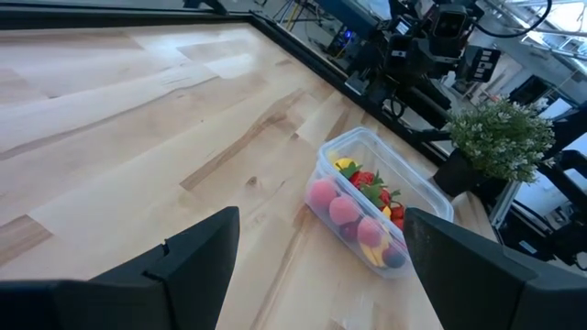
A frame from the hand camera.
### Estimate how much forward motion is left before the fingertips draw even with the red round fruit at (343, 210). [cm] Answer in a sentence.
Ignoring sideways offset, the red round fruit at (343, 210) is ahead of the fingertips along the gripper's pointing direction by 20.0 centimeters.

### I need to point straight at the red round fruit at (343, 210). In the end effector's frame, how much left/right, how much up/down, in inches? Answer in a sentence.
The sideways and vertical offset from the gripper's axis to the red round fruit at (343, 210) is 1.7 inches right and 4.1 inches down.

